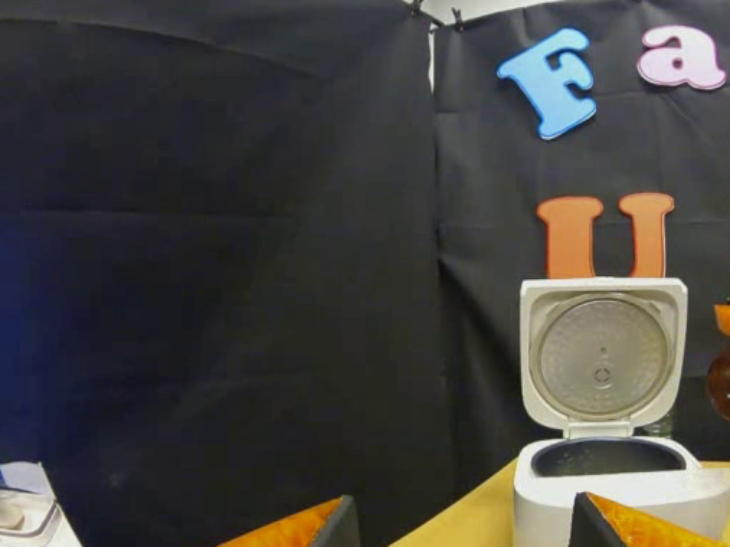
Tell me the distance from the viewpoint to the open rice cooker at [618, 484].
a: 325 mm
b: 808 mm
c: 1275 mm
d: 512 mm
a: 325 mm
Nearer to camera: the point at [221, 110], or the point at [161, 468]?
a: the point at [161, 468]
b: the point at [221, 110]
a: the point at [161, 468]
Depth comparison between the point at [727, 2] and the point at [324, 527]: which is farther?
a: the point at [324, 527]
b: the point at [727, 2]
b: the point at [727, 2]
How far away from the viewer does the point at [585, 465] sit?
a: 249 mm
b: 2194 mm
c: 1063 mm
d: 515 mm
d: 515 mm
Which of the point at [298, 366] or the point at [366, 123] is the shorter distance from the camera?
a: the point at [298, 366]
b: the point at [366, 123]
a: the point at [298, 366]
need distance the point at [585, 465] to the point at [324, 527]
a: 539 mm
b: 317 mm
a: 539 mm
